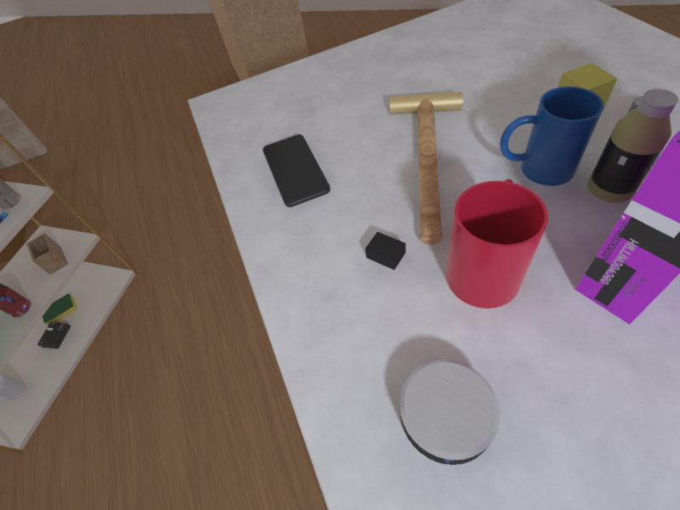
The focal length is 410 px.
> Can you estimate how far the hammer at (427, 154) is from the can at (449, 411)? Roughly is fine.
13 in
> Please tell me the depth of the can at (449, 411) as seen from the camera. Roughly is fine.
14 in
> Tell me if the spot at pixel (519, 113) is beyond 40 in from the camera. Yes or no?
No
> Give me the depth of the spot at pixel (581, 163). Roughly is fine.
21 in
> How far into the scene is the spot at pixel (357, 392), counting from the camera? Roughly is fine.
16 in
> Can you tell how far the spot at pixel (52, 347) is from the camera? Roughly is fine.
58 in
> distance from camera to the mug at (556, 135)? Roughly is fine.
18 in
